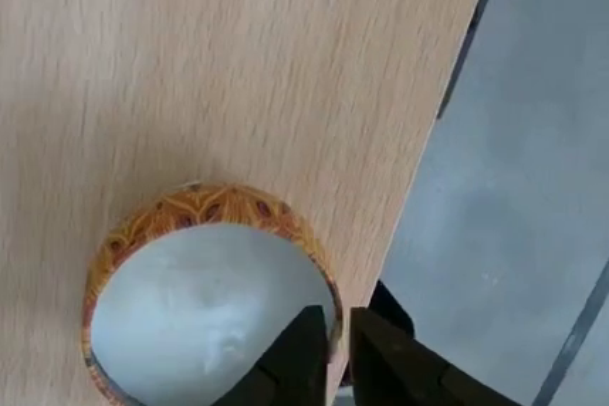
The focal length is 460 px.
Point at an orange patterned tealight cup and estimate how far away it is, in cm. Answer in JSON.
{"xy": [210, 271], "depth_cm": 10.3}
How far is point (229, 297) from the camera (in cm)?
10.8
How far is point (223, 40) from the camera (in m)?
0.112
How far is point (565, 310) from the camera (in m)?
0.884
